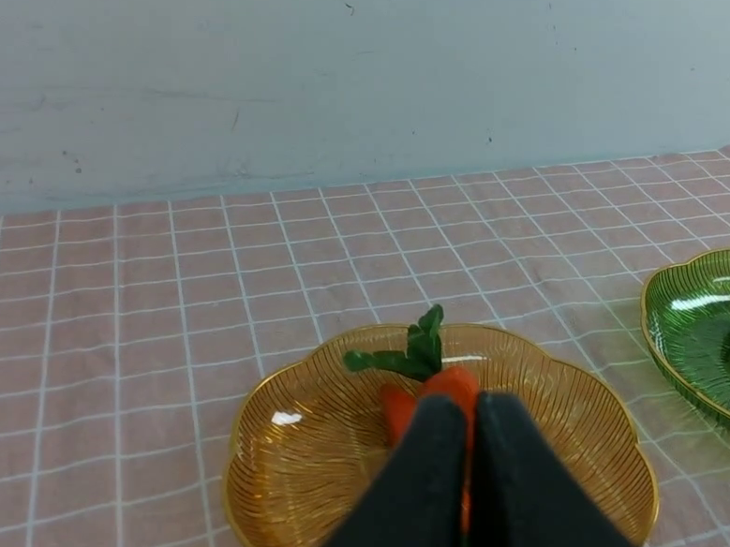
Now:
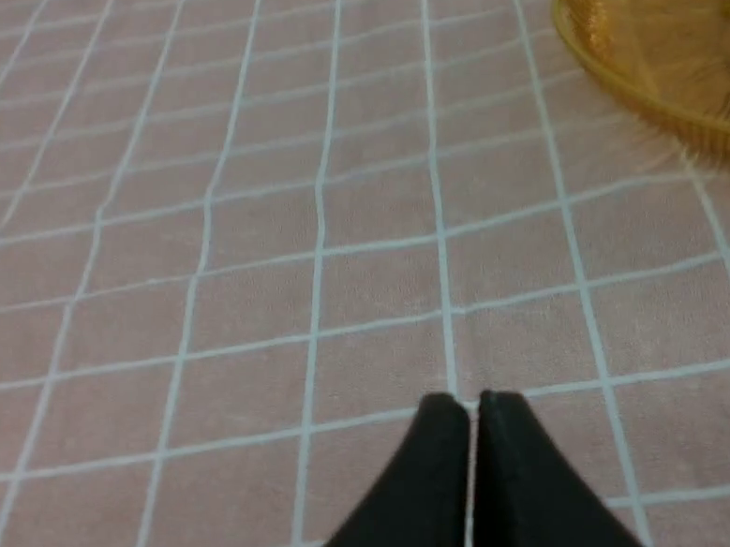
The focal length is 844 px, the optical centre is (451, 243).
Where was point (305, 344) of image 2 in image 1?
out of view
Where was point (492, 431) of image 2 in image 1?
on the gripper
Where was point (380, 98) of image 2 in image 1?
[75, 543]
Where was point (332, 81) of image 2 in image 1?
[30, 523]
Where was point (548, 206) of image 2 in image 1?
out of view
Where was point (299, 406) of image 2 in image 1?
out of view
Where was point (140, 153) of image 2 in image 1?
out of view
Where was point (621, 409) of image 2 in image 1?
out of view
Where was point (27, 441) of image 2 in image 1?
out of view
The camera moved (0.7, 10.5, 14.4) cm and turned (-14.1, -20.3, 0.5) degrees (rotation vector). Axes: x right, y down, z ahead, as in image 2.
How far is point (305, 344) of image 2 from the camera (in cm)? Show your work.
In image 1: out of view, so can't triangulate
Estimated depth ≈ 28.5 cm
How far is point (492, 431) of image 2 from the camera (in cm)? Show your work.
In image 1: it moves with the camera, so can't triangulate
Estimated depth ≈ 10.1 cm
